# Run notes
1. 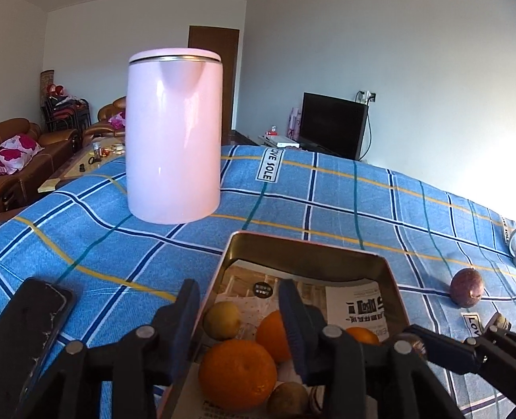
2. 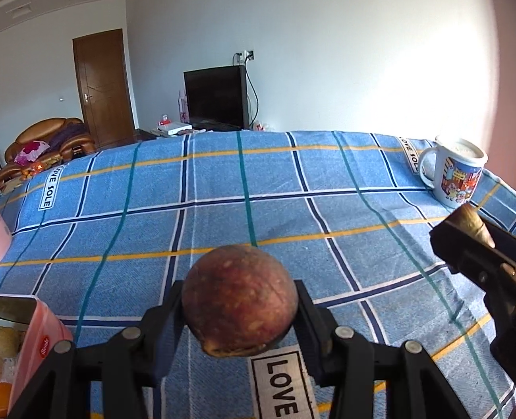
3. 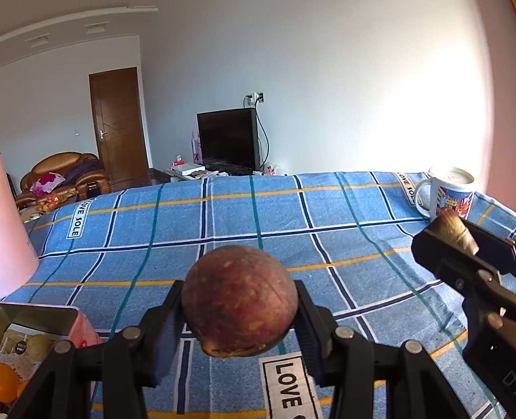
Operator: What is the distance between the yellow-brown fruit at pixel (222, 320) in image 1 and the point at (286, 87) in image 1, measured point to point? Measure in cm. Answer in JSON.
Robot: {"value_cm": 292}
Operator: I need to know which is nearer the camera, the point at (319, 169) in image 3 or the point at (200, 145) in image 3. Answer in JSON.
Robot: {"value": "point at (319, 169) in image 3"}
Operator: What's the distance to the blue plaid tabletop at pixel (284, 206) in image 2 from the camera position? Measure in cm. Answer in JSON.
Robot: {"value_cm": 29}
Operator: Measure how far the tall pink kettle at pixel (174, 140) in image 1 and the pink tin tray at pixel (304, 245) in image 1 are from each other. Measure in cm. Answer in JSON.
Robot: {"value_cm": 18}
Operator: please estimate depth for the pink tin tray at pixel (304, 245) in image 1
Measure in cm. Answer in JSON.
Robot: {"value_cm": 21}
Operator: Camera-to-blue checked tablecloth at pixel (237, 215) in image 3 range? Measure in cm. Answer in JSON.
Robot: {"value_cm": 36}
